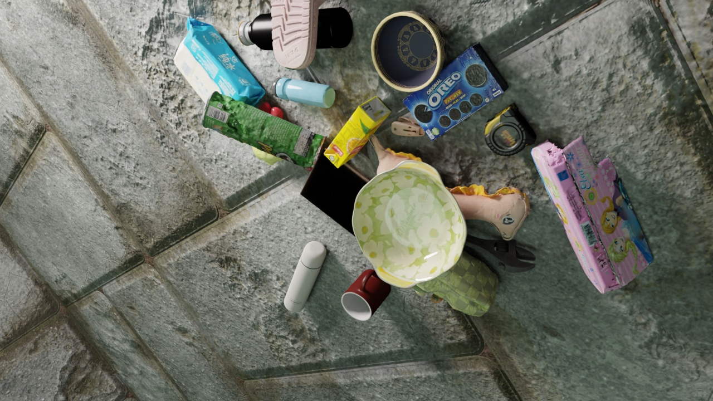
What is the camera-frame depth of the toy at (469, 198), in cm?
84.4
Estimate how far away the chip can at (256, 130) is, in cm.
94.8
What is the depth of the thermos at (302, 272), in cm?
118.2
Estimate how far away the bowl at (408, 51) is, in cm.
75.4
